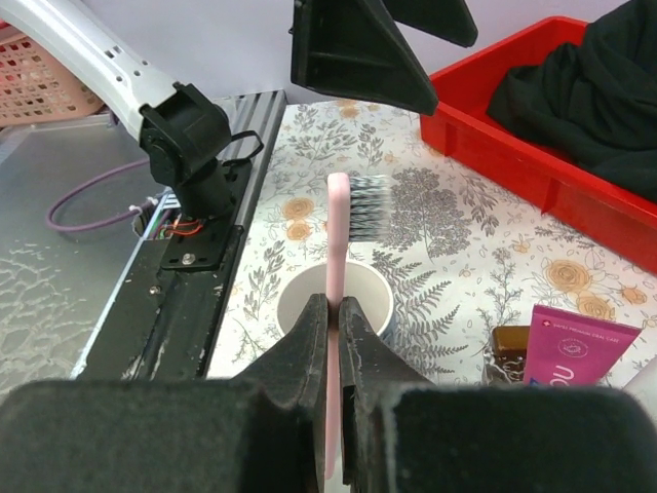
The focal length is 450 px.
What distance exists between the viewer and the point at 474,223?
0.479 meters

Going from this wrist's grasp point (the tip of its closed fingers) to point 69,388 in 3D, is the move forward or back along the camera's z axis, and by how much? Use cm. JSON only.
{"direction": "back", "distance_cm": 11.5}

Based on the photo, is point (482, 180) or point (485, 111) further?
point (485, 111)

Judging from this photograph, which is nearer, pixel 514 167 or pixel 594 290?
pixel 594 290

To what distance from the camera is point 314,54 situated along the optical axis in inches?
9.90

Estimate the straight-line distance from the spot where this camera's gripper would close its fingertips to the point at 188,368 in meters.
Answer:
0.307

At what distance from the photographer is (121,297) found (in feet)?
1.586

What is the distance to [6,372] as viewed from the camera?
438mm

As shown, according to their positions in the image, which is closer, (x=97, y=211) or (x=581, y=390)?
(x=581, y=390)

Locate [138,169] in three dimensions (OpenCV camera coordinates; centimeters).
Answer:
(-28.0, -11.3, 65.8)

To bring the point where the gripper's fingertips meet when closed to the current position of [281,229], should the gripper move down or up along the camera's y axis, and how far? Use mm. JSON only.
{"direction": "up", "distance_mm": 40}

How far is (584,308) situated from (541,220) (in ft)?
0.379

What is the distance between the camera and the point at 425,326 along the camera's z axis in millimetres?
403

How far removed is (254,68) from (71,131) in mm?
342

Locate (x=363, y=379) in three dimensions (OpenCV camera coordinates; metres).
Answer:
(0.006, 0.024, 0.079)

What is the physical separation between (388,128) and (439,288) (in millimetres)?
293

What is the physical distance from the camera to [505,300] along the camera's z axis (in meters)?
0.408

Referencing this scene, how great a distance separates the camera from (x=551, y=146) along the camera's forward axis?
1.715ft

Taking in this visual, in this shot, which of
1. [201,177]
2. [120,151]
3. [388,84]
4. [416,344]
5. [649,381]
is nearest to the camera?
[649,381]

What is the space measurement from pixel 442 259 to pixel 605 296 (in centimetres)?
14.9

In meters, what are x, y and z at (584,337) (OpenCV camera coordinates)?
(0.125, 0.044, 0.212)

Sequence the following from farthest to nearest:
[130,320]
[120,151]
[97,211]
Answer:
[120,151] > [97,211] > [130,320]

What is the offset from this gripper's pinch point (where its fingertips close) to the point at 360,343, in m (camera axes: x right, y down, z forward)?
(0.005, 0.002, -0.050)

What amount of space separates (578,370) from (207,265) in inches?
14.70

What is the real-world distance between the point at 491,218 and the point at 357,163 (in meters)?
0.192

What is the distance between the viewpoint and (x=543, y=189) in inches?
17.70

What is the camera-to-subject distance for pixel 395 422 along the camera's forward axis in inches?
1.29
